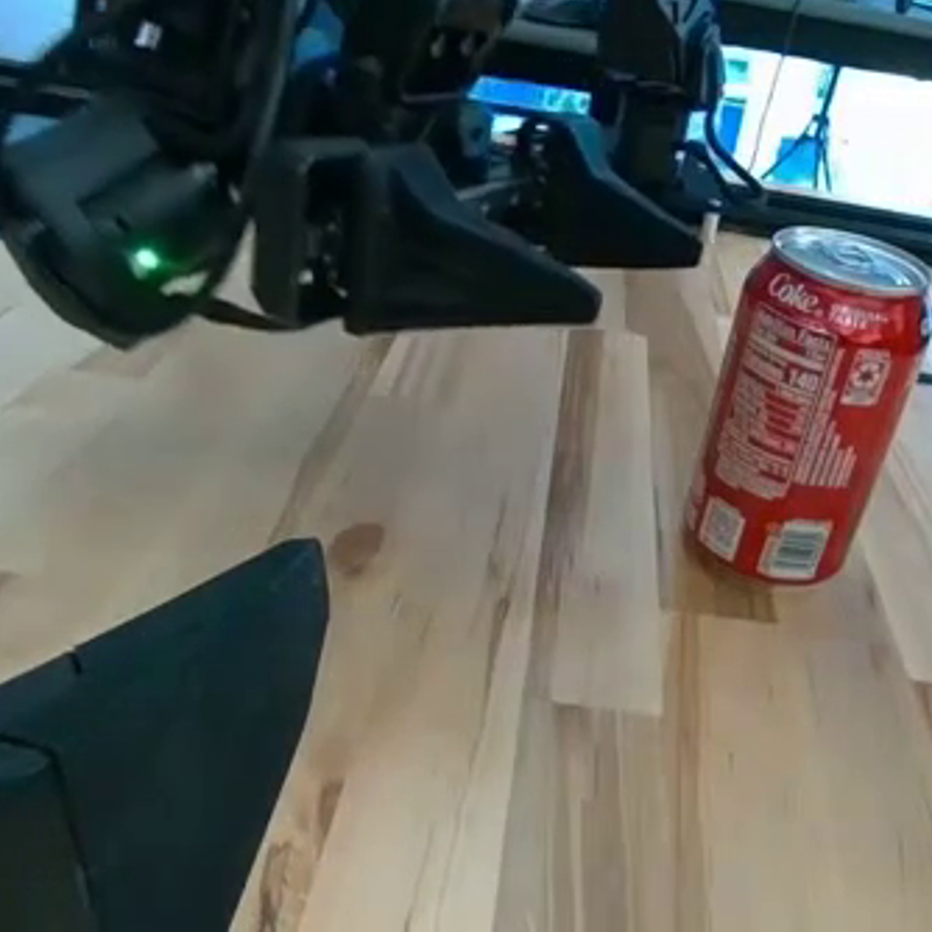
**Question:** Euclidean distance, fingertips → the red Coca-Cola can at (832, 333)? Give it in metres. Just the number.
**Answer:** 0.193

